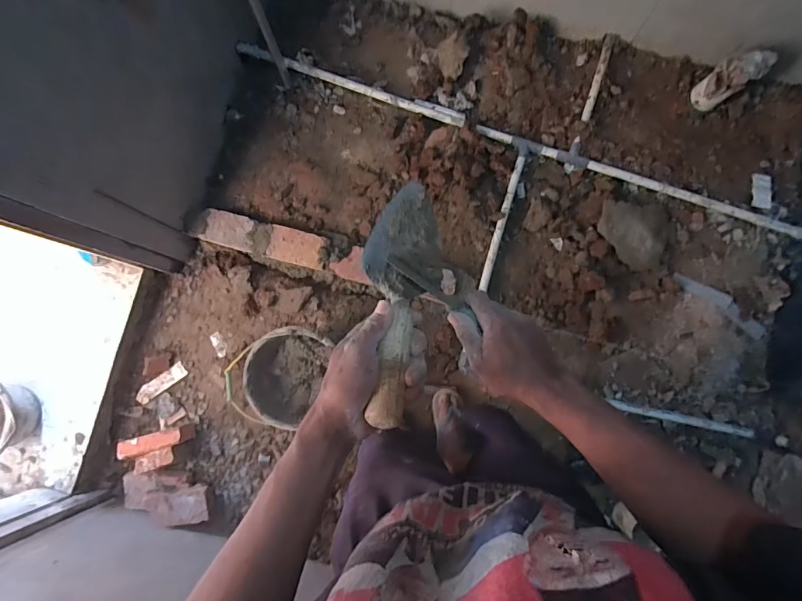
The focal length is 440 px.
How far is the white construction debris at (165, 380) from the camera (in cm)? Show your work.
Opposite edges: (136, 400), (184, 366)
Physical span: about 19.2 cm
Span in the image = sqrt((184 - 136)^2 + (400 - 366)^2) = 59 px
Depth = focal length * physical span / span in the image = 440 * 19.2 / 59 = 143.2 cm
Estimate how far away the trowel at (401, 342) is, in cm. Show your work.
Opposite edges: (396, 193), (401, 425)
Physical span: about 25.0 cm
Span in the image = sqrt((401 - 396)^2 + (425 - 193)^2) = 232 px
Depth = focal length * physical span / span in the image = 440 * 25.0 / 232 = 47.4 cm
